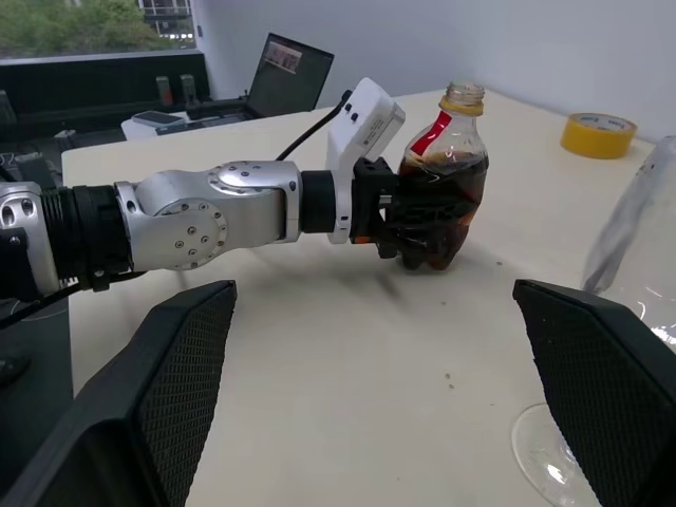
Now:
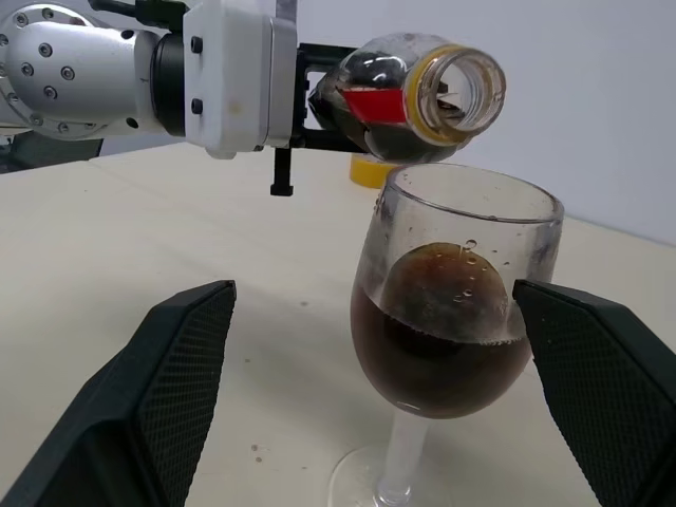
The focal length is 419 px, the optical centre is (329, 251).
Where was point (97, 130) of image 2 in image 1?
moved
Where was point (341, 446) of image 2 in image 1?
[528, 396]
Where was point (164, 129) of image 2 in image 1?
moved
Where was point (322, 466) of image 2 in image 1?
[509, 408]
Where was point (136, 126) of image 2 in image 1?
moved
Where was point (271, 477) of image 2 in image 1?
[461, 404]
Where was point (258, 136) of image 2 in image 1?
moved
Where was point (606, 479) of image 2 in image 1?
on the gripper
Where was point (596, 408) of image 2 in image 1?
on the gripper
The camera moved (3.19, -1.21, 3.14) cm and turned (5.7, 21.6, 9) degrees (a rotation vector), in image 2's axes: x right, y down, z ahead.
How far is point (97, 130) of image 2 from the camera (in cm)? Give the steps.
Same point in image 1: it moved, so can't triangulate
Estimated depth ≈ 20.6 cm
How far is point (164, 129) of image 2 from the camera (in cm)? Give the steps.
Same point in image 1: it moved, so can't triangulate
Estimated depth ≈ 20.9 cm
